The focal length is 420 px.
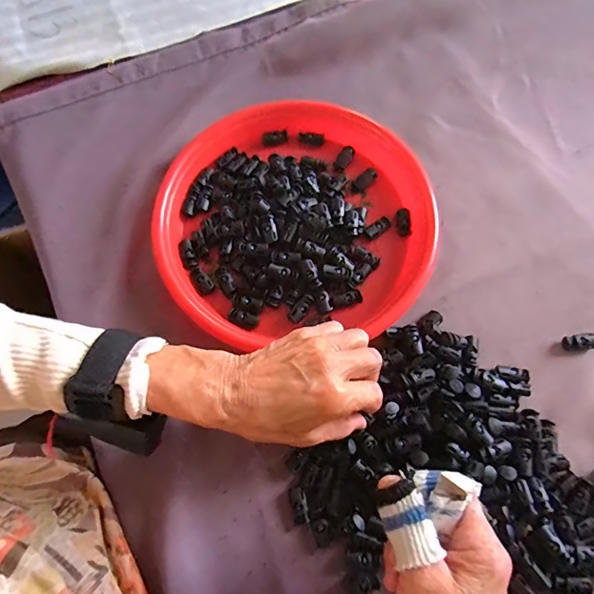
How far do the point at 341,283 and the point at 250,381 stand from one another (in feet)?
0.47

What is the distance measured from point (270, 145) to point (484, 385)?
30.8cm

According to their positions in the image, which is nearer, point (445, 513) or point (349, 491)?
point (445, 513)

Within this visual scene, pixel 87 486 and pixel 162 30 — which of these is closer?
pixel 87 486

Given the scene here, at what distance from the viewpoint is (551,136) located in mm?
441

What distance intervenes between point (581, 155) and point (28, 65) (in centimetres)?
61.7

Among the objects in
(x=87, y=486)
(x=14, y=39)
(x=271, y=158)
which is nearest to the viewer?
(x=87, y=486)

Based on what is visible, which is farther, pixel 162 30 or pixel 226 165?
pixel 162 30

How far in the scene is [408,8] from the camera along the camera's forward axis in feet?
1.53

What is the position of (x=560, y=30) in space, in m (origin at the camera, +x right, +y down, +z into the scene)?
(0.303, -0.307, 0.480)

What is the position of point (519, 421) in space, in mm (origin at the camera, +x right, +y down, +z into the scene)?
(182, 102, 342)

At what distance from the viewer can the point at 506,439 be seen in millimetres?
331

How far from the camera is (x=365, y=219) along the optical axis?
403 mm

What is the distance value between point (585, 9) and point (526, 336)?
403mm

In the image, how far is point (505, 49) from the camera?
47.5cm

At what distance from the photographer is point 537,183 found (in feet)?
1.38

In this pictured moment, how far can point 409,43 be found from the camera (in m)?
0.47

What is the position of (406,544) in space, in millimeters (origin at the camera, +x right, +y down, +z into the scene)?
(59, 133, 224)

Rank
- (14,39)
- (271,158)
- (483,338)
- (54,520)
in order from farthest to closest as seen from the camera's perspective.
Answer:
(14,39) > (271,158) > (483,338) > (54,520)

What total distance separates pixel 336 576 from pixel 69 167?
0.44 m

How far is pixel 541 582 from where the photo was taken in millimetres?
298

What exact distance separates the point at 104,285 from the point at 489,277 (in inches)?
14.28

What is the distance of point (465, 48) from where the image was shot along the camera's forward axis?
46.9cm
